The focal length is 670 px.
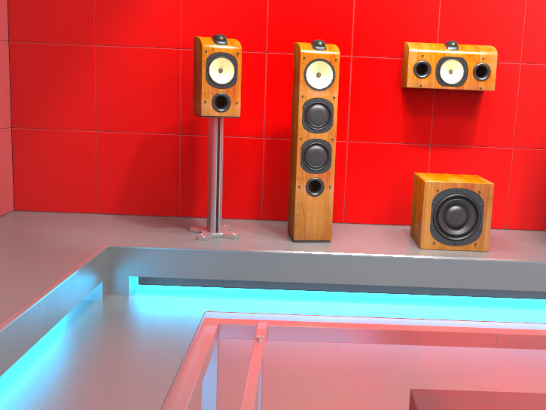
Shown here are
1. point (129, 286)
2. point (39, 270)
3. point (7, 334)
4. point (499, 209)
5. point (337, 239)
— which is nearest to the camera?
point (7, 334)

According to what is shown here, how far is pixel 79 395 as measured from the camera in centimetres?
230

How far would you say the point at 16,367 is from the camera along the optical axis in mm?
2519

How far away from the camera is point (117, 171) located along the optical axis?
13.4ft

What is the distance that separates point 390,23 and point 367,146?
726 millimetres

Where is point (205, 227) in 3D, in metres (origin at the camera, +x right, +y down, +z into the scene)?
(-0.37, 0.13, 3.71)

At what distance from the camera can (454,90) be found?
12.8ft

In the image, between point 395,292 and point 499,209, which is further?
point 499,209

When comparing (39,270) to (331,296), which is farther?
(331,296)

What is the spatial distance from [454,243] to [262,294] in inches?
40.6

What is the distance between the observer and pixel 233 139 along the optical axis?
401 centimetres

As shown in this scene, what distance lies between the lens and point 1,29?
12.8 feet

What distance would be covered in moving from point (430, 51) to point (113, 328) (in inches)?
86.5

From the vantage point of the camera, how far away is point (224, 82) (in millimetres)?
3419

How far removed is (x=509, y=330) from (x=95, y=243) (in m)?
2.66

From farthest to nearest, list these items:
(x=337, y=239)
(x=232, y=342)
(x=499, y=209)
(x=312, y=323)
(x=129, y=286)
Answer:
(x=499, y=209) → (x=337, y=239) → (x=129, y=286) → (x=312, y=323) → (x=232, y=342)

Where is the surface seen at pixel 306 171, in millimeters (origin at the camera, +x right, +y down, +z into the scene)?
(175, -176, 3497)

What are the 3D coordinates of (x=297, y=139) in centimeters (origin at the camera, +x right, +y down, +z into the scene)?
(13, -34, 344)

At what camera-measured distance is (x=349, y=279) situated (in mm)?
3306

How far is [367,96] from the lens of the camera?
155 inches

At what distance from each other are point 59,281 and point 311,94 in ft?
4.96

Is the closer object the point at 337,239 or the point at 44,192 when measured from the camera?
the point at 337,239

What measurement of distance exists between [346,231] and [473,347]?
2.87 metres
